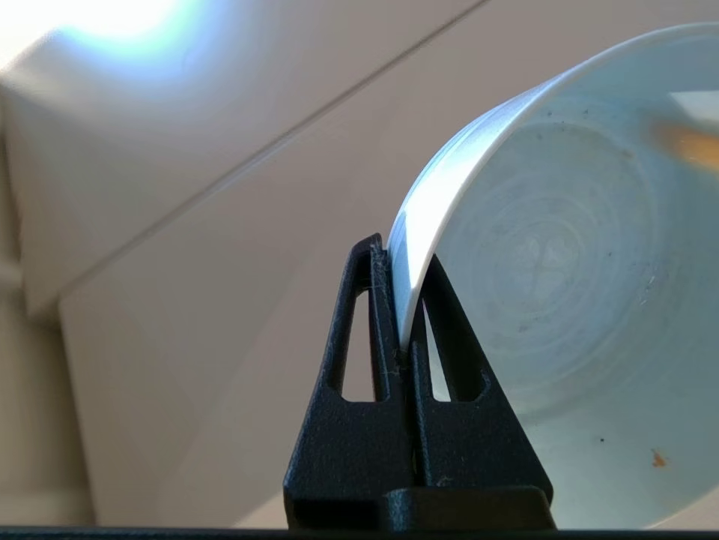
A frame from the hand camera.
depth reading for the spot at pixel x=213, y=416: 34 cm
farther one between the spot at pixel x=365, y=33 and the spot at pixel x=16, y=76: the spot at pixel x=16, y=76
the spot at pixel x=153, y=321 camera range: 38 cm
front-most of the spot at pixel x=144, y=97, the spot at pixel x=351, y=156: the spot at pixel x=351, y=156
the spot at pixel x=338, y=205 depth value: 37 cm
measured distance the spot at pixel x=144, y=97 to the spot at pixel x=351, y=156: 25 cm
